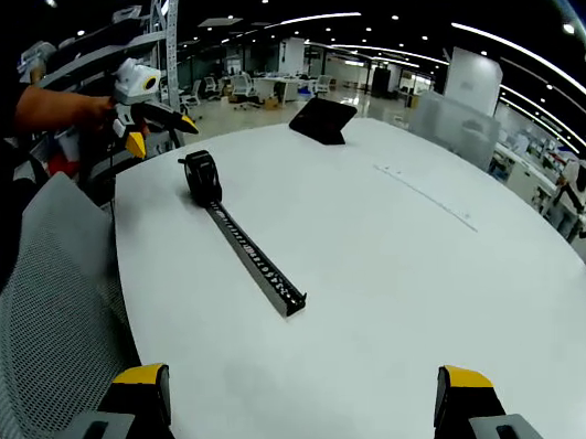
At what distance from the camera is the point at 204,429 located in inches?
5.01

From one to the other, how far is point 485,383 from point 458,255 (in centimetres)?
30.3

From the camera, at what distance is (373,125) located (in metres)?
0.868

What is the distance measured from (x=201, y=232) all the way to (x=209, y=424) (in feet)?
0.848

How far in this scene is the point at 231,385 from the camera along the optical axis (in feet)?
0.543

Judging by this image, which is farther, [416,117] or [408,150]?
[416,117]

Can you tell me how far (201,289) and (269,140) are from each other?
19.77 inches

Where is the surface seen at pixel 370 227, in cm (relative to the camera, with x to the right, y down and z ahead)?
(11.8, 1.1, 34.5)

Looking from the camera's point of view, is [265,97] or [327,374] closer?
[327,374]

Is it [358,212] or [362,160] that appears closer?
[358,212]

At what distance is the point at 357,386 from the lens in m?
0.167

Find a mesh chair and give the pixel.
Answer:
(48,316)

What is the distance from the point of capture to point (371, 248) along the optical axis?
0.309m

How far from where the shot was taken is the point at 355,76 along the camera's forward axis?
17.266 feet

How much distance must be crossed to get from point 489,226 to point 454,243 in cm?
16.0

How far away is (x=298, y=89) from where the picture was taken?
13.978 ft

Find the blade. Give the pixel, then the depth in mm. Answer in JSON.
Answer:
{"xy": [254, 254], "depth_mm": 289}

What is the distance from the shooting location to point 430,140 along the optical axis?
99.4cm

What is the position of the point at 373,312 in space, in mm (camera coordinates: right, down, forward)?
(89, 101, 231)
